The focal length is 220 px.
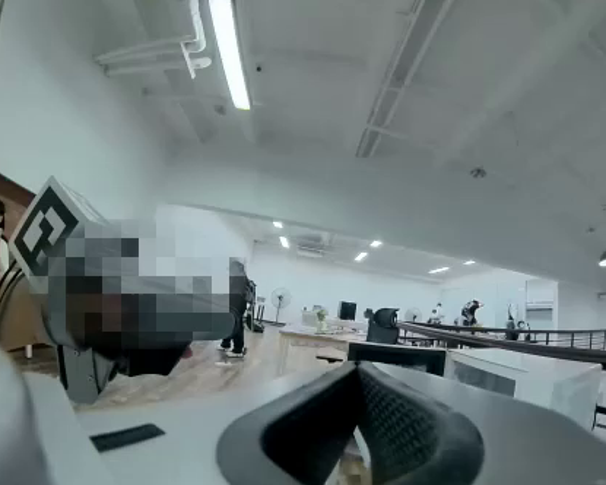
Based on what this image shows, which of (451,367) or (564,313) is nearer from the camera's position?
(451,367)

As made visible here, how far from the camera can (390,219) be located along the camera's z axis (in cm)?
295.5

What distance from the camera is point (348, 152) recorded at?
313.9 centimetres

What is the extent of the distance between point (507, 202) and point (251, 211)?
164.66 inches

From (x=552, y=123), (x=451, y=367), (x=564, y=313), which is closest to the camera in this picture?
(x=451, y=367)

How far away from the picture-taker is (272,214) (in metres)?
3.139

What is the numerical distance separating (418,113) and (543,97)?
1538 mm

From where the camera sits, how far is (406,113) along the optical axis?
2336 mm

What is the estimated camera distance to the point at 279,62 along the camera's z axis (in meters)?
2.176

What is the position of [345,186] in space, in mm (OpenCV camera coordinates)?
(583, -813, 3077)

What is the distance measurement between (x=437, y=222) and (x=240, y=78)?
3036mm

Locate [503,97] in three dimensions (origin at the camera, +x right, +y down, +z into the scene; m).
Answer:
(2.091, -1.713, 1.547)

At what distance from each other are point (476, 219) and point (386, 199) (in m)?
1.574

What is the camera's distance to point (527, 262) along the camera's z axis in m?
2.592

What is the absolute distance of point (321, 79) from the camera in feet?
7.417

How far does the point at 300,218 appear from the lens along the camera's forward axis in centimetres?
308.6

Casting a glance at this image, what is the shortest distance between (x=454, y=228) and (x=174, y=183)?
174.54 inches

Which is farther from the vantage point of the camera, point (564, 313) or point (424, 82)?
point (564, 313)

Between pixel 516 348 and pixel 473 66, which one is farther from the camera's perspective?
pixel 473 66

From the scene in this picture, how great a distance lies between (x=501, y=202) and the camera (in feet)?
8.901

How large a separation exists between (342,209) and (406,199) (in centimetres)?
97.8

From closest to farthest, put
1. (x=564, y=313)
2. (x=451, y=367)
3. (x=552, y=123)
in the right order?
(x=451, y=367) → (x=552, y=123) → (x=564, y=313)

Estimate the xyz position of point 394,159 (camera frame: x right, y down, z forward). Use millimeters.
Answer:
(1341, -1284, 3031)
